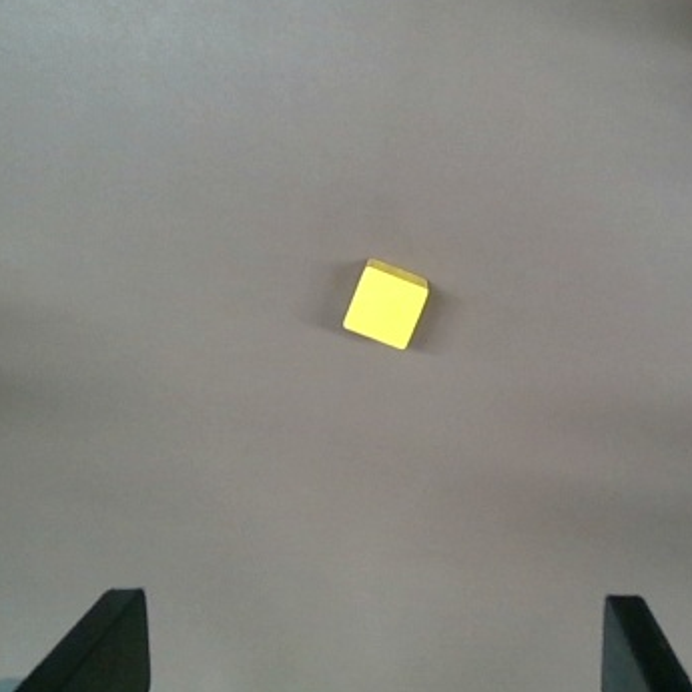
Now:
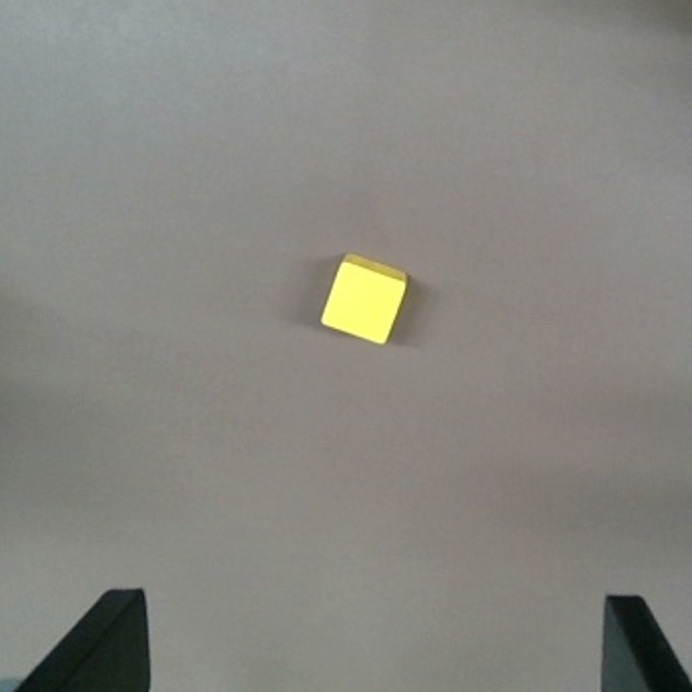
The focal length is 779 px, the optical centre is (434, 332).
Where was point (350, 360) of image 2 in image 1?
[369, 364]
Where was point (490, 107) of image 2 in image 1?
[516, 118]
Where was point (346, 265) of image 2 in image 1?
[369, 270]
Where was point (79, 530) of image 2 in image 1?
[91, 526]
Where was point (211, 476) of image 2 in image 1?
[225, 476]
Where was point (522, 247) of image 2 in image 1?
[543, 258]
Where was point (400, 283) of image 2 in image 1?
[422, 290]
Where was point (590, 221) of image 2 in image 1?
[612, 234]
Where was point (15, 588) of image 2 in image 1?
[24, 582]
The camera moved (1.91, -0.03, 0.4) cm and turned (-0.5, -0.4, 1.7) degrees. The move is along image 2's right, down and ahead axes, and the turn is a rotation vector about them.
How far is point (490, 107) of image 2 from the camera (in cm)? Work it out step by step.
Match in image 1: (516, 118)
Lens distortion: small
Without the rotation = (516, 118) rotated by (0.5, 0.4, -1.7) degrees = (515, 108)
Shift in x = 515 - 490 = 25 px
Pixels from centre = 515 - 434 = 81 px
Depth = (focal length · move right - pixels from centre · move ahead) / shift = (779 · 1.91 - 81 · 0.4) / 25 = (1487.89 - 32.4) / 25 = 1455.49 / 25 = 58.2 cm
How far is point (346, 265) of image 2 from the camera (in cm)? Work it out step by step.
Match in image 1: (369, 270)
Lens distortion: small
Without the rotation = (369, 270) rotated by (0.5, 0.4, -1.7) degrees = (373, 265)
Shift in x = 373 - 346 = 27 px
Pixels from centre = 373 - 434 = -61 px
Depth = (focal length · move right - pixels from centre · move ahead) / shift = (779 · 1.91 - (-61) · 0.4) / 27 = (1487.89 - (-24.4)) / 27 = 1512.29 / 27 = 56.0 cm
